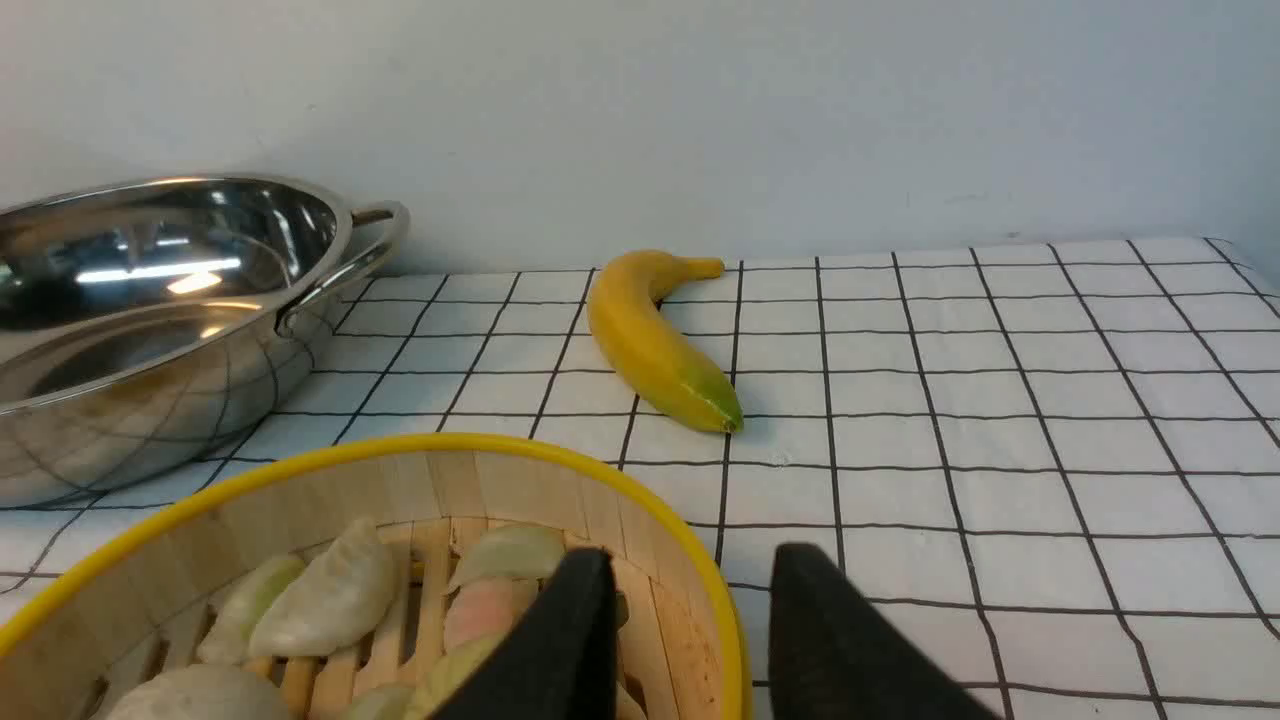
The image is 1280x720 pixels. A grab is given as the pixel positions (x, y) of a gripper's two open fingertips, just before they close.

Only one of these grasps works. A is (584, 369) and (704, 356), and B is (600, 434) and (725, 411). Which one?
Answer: A

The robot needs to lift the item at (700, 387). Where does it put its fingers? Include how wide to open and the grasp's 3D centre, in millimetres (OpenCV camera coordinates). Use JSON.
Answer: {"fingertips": [[561, 350], [695, 336]], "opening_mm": 71, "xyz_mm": [-16, -17, 479]}

